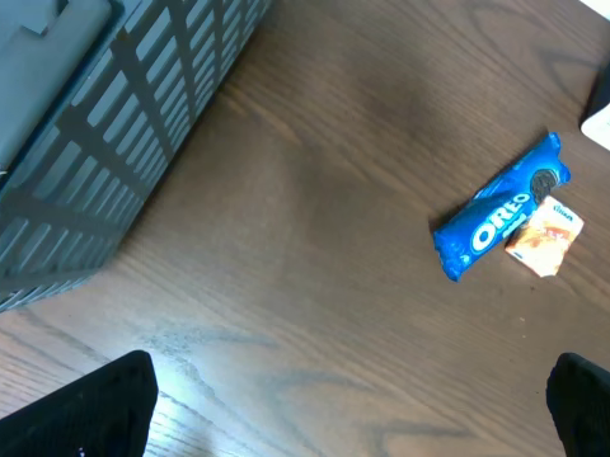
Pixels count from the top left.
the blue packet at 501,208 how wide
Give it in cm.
About 5.4 centimetres.
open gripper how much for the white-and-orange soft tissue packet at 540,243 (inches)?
About 2.0 inches.
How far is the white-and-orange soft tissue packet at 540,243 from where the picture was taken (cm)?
About 42.2 centimetres.
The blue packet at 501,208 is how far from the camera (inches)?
About 16.1 inches.
